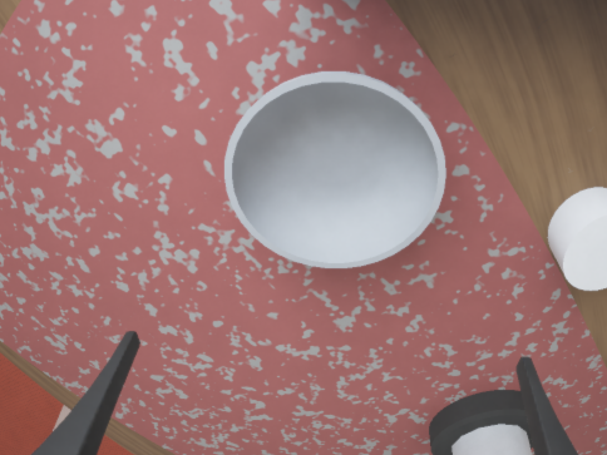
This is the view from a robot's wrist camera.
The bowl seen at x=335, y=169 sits 20.2 centimetres from the camera.
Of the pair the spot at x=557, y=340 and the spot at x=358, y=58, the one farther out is the spot at x=557, y=340.
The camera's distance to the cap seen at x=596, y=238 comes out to 18.7 centimetres.
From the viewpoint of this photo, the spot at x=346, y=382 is 29.4 centimetres away.
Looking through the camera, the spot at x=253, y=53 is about 17.9 centimetres away.
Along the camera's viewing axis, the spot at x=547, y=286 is 23.5 centimetres out.
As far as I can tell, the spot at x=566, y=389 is 28.9 centimetres from the camera.
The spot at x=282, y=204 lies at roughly 20.6 centimetres from the camera.
